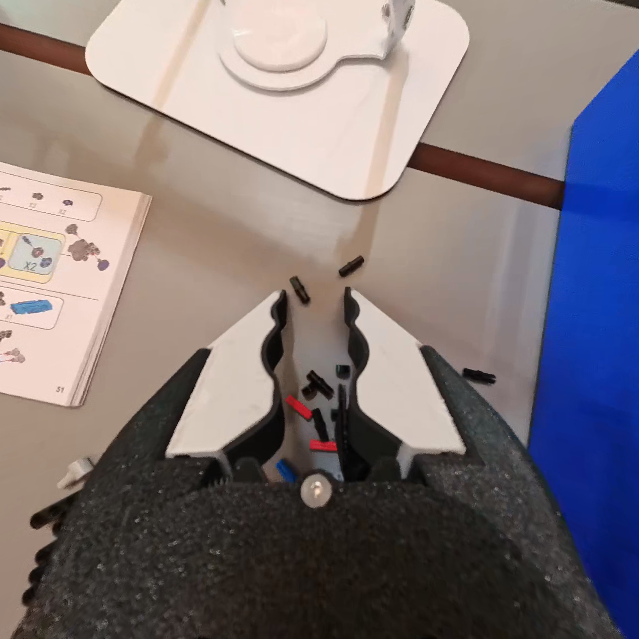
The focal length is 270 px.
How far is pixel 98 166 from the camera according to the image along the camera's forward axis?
0.551 ft

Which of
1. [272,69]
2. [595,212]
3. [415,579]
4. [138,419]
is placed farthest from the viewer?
[272,69]

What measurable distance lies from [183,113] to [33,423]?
199 millimetres

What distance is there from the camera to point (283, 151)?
6.64 inches

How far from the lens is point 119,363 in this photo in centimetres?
14.8

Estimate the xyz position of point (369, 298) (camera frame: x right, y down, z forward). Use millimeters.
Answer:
(29, -13, 157)

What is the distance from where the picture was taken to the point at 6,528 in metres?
0.13

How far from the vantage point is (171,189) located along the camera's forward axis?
0.546 feet

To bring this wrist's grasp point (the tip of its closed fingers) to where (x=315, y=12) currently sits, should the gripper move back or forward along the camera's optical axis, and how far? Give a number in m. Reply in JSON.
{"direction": "forward", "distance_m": 0.024}

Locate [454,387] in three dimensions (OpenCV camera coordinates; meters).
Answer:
(0.039, 0.020, 0.078)

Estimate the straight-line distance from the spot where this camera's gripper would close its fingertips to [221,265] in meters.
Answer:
0.06

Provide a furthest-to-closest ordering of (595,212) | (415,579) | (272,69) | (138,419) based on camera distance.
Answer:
(272,69) → (595,212) → (138,419) → (415,579)

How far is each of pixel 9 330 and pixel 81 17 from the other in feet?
0.72

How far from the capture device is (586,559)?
0.324 feet

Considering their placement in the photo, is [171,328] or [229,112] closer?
[171,328]

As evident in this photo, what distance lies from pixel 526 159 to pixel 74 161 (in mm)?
287

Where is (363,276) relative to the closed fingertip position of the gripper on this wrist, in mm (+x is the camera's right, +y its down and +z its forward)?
(27, -11, 7)

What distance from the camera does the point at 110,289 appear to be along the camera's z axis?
15.3 cm

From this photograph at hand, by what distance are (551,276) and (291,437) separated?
0.18m

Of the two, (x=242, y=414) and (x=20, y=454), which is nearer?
(x=242, y=414)

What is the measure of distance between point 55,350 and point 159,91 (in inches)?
6.78

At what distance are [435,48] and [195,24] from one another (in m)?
0.16

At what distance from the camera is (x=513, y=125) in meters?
0.18

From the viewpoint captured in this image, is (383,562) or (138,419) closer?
(383,562)

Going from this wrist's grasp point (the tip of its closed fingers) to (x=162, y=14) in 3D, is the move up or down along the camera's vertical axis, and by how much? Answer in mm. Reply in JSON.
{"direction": "up", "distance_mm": 194}

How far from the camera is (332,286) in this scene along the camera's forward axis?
157 mm

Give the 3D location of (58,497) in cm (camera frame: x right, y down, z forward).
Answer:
(-13.1, 9.0, 13.5)
